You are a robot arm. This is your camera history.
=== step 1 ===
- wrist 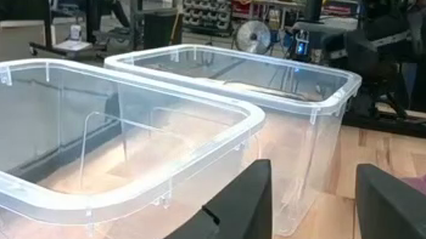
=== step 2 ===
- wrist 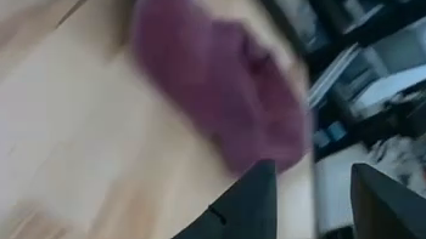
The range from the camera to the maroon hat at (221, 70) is 15.3in.
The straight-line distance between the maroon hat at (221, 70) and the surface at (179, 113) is 2.4in.
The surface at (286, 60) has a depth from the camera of 25.0in.
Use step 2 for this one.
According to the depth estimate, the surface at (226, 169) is 16.7in from the camera.
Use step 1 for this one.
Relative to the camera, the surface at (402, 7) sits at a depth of 21.8in.
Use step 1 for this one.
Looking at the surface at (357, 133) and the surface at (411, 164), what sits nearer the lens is the surface at (411, 164).
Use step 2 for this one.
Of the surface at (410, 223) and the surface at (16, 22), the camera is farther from the surface at (16, 22).
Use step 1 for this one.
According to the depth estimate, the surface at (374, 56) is 21.7in from the camera.
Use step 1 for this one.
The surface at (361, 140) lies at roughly 24.2in from the camera.
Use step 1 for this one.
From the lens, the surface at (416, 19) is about 21.0in away.
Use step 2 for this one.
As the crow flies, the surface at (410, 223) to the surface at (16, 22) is 12.4in.
